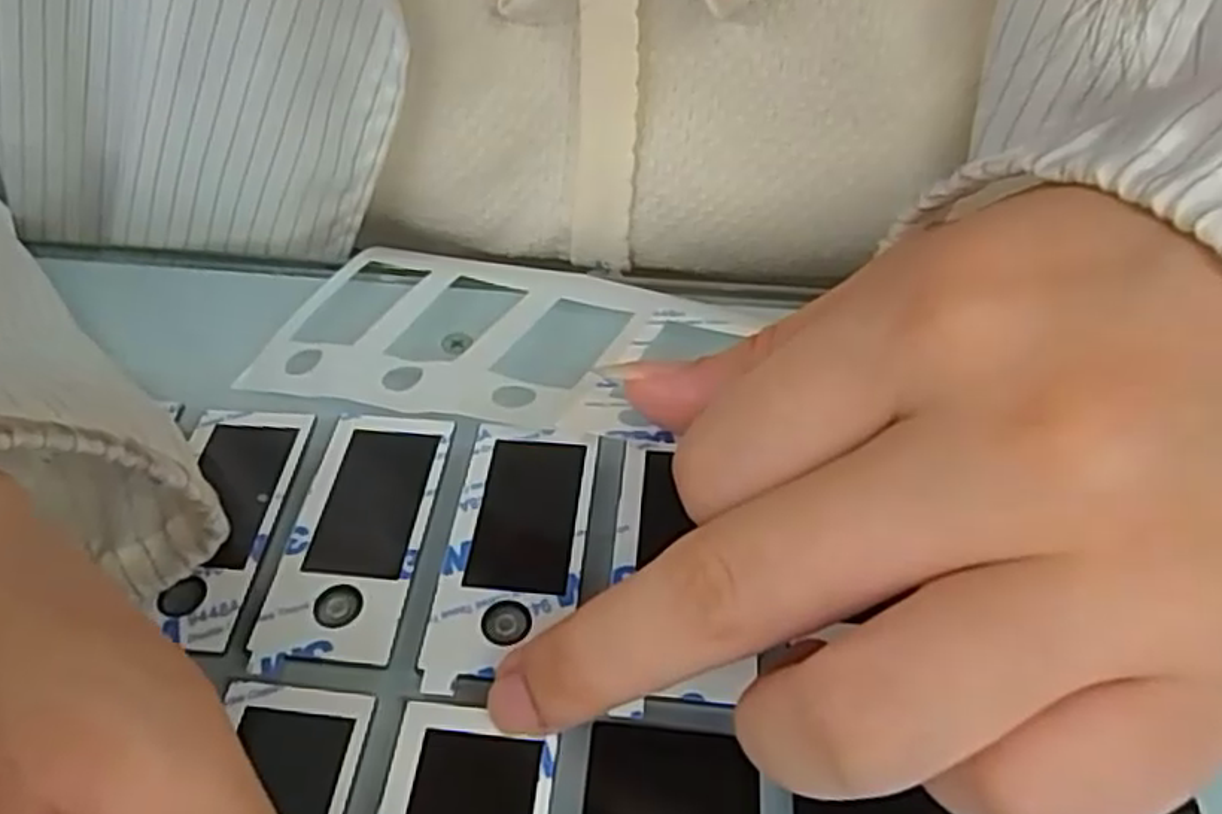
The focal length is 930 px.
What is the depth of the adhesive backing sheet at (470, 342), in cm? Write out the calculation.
Endpoints: (236, 388), (771, 310)
Physical span ≈ 12.9 cm
Apparent span = √((771 - 236)² + (388 - 310)²) = 541 px
Distance from the camera = focal length × physical span / apparent span = 930 × 12.9 / 541 = 22.2 cm
